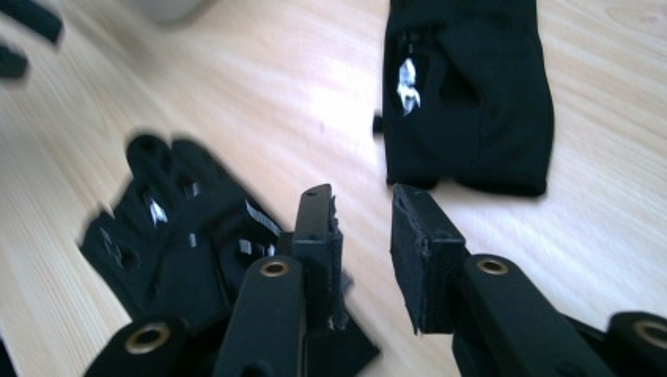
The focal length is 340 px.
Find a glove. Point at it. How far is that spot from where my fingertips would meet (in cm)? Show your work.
Where the fingertips would meet: at (359, 208), depth ≈ 11.2 cm
Glove: at (172, 250), depth ≈ 19.7 cm
Forward = object depth - fingertip depth = 19.7 - 11.2 = 8.5 cm
Right of the fingertips ≈ -10.2 cm
Down from the fingertips ≈ 3.0 cm
Distance = sqrt(forward^2 + right^2 + down^2) = sqrt(8.5^2 + (-10.2)^2 + 3.0^2) = 13.6 cm
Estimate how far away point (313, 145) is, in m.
0.223
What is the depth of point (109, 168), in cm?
24.9
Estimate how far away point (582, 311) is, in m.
0.159
